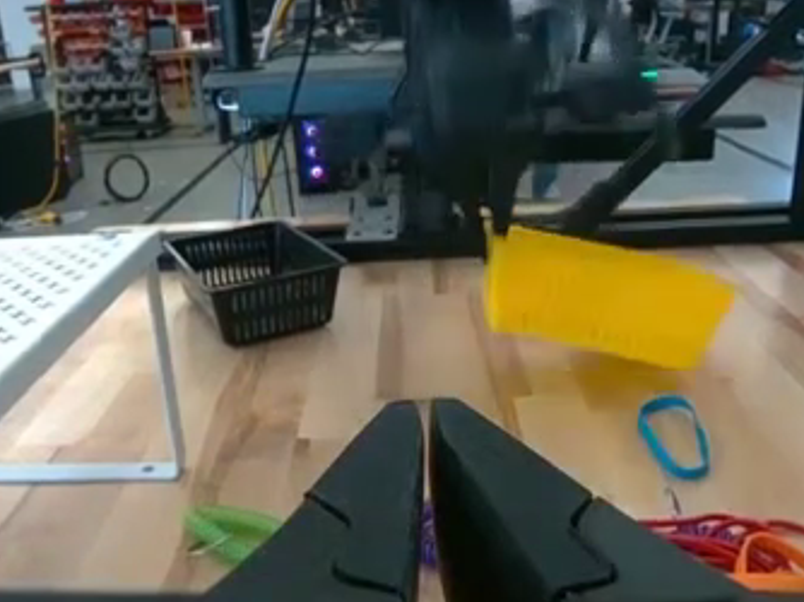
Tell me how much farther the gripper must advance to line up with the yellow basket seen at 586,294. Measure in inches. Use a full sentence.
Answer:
Moving straight along its axis, the tool tip reaches the level of the yellow basket seen at 586,294 after 14.3 inches.
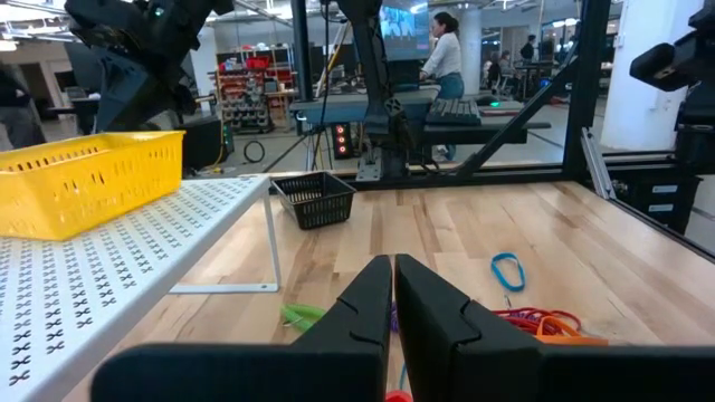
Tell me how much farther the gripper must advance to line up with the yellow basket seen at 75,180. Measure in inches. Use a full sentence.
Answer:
Moving straight along its axis, the tool tip reaches the level of the yellow basket seen at 75,180 after 6.3 inches.
